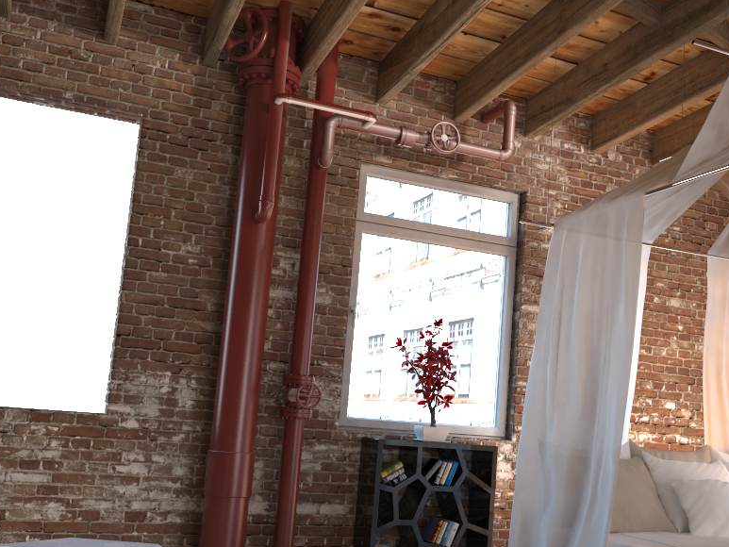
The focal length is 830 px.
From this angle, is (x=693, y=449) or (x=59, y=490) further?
(x=693, y=449)

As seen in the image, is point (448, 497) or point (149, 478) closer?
point (149, 478)

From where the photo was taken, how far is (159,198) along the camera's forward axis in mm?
5123

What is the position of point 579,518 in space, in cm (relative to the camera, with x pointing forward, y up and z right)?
(396, -119, 105)

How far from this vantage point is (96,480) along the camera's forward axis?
479cm

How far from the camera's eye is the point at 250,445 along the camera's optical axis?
15.8ft

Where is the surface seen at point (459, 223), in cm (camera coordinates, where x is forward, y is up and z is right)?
(593, 35, 68)

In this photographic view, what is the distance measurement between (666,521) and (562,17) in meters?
2.80

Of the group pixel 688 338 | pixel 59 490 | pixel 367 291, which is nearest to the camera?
pixel 59 490

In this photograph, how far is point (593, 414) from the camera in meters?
4.02

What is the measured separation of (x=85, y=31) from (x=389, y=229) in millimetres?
2235

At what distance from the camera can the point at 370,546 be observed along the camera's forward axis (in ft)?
16.3

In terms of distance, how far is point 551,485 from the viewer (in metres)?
4.14

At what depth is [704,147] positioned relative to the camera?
3.86m

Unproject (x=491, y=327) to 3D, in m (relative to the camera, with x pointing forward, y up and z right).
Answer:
(5.91, -0.39, 0.91)

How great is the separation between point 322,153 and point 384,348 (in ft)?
4.54

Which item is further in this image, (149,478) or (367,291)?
(367,291)

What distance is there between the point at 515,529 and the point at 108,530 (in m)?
2.31

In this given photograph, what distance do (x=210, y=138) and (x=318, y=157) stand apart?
27.3 inches

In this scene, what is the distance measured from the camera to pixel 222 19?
4.79 m

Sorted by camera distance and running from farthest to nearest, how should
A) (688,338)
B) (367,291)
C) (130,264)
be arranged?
(688,338)
(367,291)
(130,264)

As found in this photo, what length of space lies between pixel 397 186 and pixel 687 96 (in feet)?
6.53

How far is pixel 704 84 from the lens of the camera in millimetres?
5225
